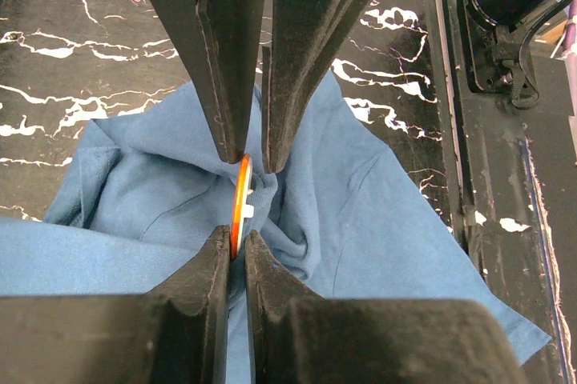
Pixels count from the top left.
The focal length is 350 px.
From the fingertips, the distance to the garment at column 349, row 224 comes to 15.8 centimeters.
